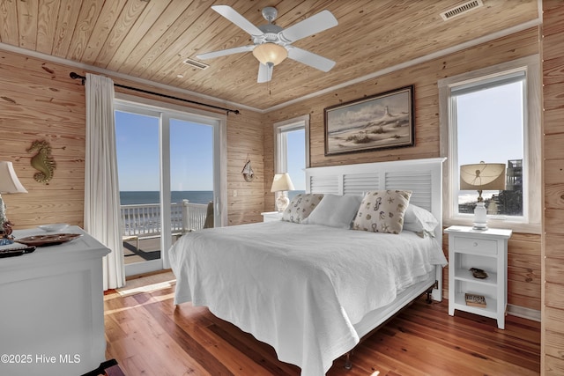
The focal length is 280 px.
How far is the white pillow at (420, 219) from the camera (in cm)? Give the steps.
Opposite edges: (403, 223), (438, 223)
Real size ≈ 34.7 cm
Apparent size = 438 - 403 = 35 px
Distance from the camera = focal length · real size / apparent size = 280 · 34.7 / 35 = 277.6 cm
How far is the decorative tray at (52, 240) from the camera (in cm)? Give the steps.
Opposite edges: (15, 241), (81, 235)
Real size ≈ 34.0 cm
Apparent size = √((81 - 15)² + (241 - 235)²) = 66 px
Distance from the camera = focal length · real size / apparent size = 280 · 34.0 / 66 = 144.2 cm
